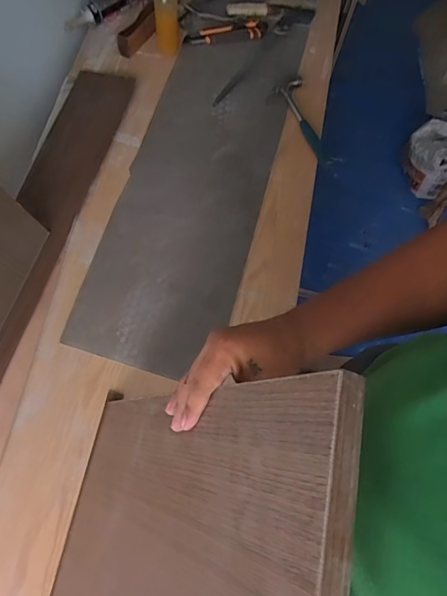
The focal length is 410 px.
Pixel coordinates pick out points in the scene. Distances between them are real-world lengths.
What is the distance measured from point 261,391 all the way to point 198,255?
54.7cm

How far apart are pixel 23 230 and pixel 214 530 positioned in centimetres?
64.0

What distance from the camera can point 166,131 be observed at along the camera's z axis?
0.900 meters

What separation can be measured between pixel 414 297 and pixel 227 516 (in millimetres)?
229

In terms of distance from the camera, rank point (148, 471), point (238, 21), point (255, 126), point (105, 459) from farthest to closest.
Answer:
point (238, 21) → point (255, 126) → point (105, 459) → point (148, 471)

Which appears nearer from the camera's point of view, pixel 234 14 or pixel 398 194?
pixel 234 14

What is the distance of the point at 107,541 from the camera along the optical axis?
0.473 m

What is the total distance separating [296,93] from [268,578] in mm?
1014

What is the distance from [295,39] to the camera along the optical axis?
1088 millimetres

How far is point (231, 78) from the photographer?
1004 millimetres

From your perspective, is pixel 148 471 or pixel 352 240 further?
pixel 352 240

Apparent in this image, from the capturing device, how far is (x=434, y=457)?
0.239 metres

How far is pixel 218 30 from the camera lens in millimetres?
1058

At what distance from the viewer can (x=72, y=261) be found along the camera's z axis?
79.5 cm

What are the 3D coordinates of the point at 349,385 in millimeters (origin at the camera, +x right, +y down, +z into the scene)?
(75, 53, 249)

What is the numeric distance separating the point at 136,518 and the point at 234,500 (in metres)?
0.190

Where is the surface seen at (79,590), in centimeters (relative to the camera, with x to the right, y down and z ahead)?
(-18.1, 36.9, 49.7)

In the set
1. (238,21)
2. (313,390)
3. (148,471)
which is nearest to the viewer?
(313,390)

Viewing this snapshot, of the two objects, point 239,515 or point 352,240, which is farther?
point 352,240

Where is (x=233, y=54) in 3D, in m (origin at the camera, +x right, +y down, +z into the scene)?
(0.021, -0.583, 1.029)

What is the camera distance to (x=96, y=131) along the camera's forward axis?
36.45 inches

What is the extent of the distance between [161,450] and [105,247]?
1.615 ft

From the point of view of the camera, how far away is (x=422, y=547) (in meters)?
0.220
